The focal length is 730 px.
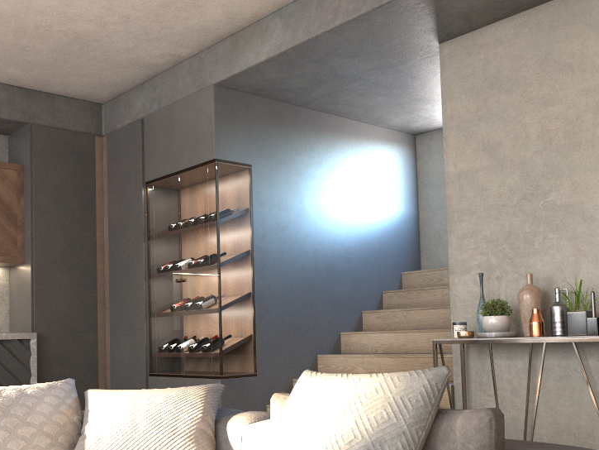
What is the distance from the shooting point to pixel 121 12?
501 centimetres

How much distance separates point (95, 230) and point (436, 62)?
331cm

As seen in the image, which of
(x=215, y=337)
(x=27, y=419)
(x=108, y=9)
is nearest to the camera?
(x=27, y=419)

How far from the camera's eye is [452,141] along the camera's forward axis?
15.8 feet

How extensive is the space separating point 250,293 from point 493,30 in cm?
248

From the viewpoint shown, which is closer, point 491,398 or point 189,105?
point 491,398

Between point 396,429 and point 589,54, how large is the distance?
321cm

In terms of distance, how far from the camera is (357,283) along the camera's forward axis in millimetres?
6351

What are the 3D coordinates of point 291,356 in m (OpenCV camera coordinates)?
(-0.07, 1.04, 5.72)

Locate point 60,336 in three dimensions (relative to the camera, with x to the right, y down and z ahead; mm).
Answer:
(-2065, 958, 6204)

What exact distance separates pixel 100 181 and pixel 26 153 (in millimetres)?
683

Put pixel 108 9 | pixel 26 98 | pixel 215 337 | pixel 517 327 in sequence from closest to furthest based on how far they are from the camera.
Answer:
pixel 517 327 → pixel 108 9 → pixel 215 337 → pixel 26 98

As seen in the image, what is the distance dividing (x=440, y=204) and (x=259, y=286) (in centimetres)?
219

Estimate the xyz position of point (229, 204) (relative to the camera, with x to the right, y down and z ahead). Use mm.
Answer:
(-528, -149, 5504)

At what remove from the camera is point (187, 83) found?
582 centimetres

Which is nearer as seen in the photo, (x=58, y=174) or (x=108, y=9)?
(x=108, y=9)

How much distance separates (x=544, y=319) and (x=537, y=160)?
0.93 m

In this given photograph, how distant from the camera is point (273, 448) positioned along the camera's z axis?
6.12ft

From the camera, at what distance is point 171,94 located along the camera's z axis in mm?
5978

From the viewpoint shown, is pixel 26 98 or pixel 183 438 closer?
pixel 183 438

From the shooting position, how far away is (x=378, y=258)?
6.58 meters

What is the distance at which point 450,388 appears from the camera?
4.61 metres

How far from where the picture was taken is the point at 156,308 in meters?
5.95
